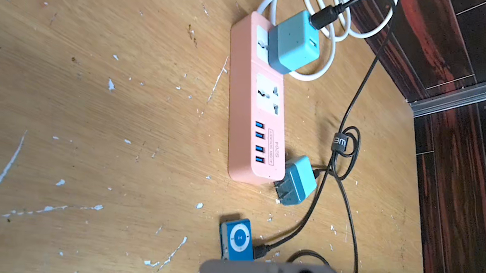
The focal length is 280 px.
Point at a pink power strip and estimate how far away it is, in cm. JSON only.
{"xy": [257, 165], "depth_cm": 25.2}
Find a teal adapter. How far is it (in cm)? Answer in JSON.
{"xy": [293, 43], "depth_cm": 26.5}
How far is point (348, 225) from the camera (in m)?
0.424
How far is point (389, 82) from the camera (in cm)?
66.2
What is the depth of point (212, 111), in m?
0.260
